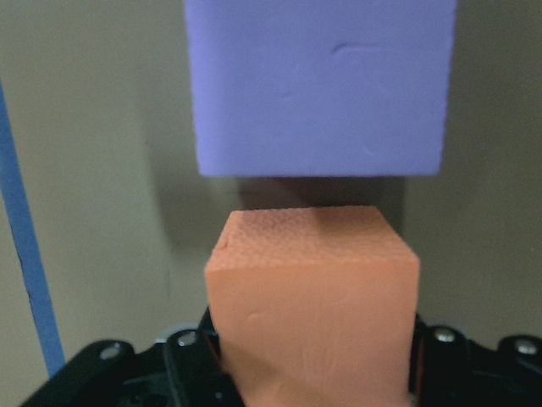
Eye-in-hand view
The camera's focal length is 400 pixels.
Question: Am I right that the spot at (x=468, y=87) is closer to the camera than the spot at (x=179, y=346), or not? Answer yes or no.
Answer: No.

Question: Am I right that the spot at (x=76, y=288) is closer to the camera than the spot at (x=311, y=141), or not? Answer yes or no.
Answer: No.

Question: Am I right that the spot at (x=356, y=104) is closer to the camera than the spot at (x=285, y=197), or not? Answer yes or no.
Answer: Yes.

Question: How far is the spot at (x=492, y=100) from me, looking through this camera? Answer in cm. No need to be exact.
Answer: 15 centimeters or so.

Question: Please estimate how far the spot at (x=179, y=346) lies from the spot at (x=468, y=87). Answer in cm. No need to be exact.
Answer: Approximately 14 centimeters.

